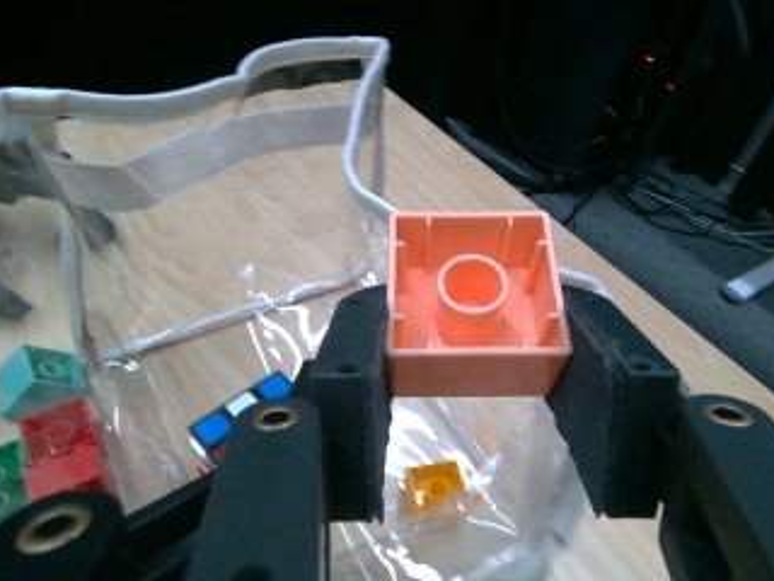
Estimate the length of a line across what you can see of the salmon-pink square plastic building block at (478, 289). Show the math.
Actual size: about 3.4 cm
Opposite edges: (478, 214), (478, 395)
Apparent size = 395 - 214 = 181 px
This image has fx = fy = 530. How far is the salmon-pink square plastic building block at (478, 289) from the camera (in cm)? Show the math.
Depth = focal length * actual size / apparent size = 530 * 3.4 / 181 = 10.0 cm
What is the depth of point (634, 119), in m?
1.904
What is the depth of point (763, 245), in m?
1.883
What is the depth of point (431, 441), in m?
0.345
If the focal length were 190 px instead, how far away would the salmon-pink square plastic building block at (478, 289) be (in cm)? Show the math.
Depth = focal length * actual size / apparent size = 190 * 3.4 / 181 = 3.6 cm
